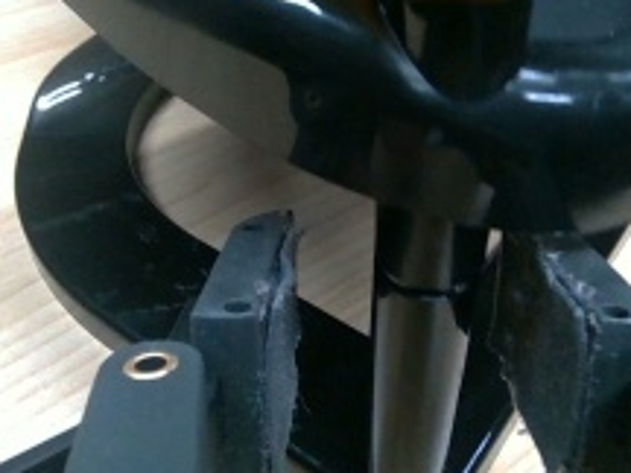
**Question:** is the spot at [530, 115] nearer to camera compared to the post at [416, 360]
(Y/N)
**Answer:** Y.

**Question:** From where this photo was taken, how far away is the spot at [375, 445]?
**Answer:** 10.8 cm.

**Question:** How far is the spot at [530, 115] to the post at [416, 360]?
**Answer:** 4.0 cm.

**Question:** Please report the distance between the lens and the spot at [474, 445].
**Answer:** 14.0 cm.

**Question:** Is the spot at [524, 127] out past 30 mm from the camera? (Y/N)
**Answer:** Y.

